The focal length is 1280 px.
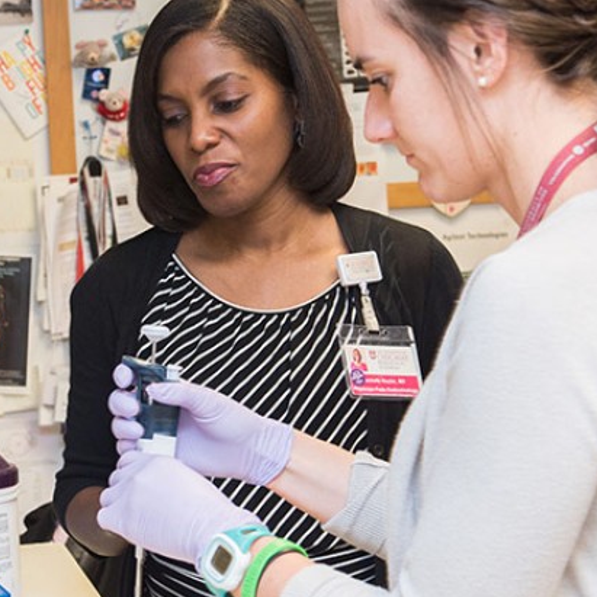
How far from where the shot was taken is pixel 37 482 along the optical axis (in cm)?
295

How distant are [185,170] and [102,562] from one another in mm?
570

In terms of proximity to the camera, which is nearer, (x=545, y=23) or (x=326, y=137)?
(x=545, y=23)

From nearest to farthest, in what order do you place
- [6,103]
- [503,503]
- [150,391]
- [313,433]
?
[503,503] < [150,391] < [313,433] < [6,103]

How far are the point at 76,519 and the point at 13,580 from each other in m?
0.30

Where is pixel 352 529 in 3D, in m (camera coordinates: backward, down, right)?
(-1.16, 0.21, 0.05)

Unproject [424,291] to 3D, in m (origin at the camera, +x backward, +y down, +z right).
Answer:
(-1.83, -0.01, 0.18)

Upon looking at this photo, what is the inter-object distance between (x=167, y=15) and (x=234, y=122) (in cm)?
19

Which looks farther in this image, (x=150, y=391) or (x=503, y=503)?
(x=150, y=391)

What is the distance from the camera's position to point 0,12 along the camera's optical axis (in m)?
2.93

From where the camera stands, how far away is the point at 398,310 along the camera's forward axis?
179 centimetres

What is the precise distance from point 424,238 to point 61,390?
1.34m

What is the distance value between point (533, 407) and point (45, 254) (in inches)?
90.3

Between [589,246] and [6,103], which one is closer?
[589,246]

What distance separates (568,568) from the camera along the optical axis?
85 cm

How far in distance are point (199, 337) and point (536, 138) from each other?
0.88 m

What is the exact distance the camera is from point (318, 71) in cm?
181

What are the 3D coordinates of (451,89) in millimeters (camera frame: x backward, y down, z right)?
(-924, -151, 110)

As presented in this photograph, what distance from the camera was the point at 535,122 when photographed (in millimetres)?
914

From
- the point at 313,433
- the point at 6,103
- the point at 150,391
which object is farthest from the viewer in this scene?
the point at 6,103

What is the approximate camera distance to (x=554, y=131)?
0.91 meters

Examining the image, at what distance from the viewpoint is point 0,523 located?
1.35 m

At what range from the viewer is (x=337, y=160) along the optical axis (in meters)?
1.83
